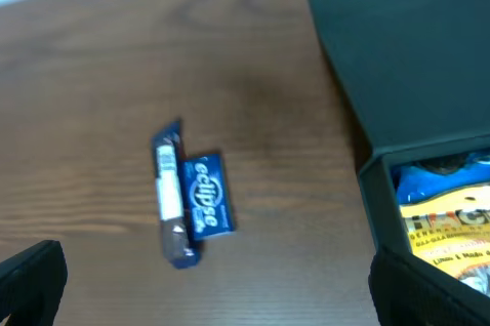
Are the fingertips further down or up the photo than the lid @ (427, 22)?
In the photo, the fingertips appear further down.

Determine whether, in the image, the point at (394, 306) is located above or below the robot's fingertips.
The point at (394, 306) appears below the robot's fingertips in the image.

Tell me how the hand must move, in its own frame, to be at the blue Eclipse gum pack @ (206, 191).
It's 0.7 cm left, 11.2 cm down and 19.8 cm forward.

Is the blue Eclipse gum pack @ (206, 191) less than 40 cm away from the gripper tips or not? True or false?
True.

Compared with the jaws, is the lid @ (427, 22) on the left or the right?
That's right.

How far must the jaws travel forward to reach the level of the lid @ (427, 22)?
27.6 cm from the fingertips.

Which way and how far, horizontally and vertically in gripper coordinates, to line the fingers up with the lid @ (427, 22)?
In the end effector's frame, pointing the fingers straight at the lid @ (427, 22) calls for a shift of 21.2 cm right and 3.5 cm up.

